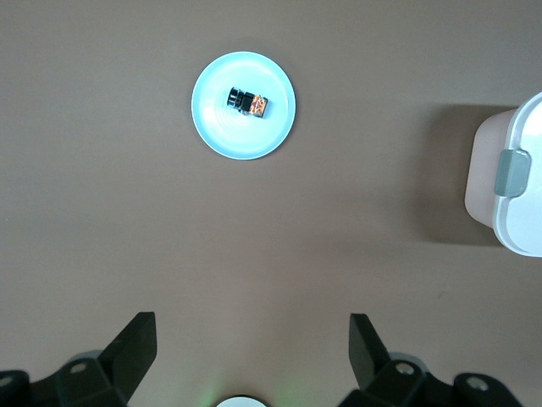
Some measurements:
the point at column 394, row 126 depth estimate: 0.594 meters
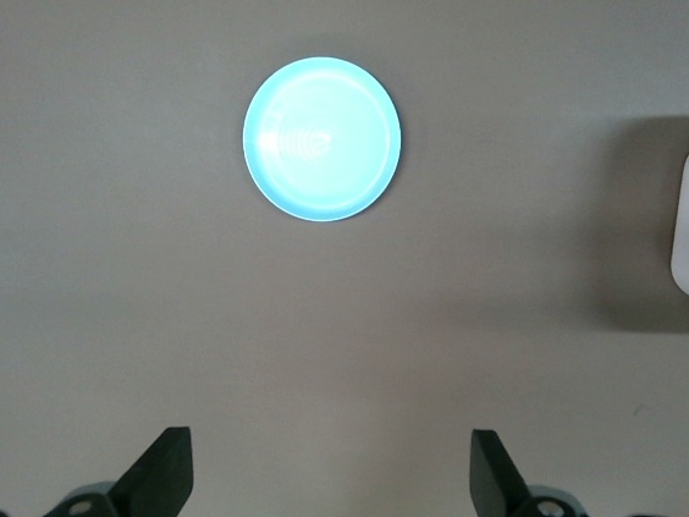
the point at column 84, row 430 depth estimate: 0.675 meters
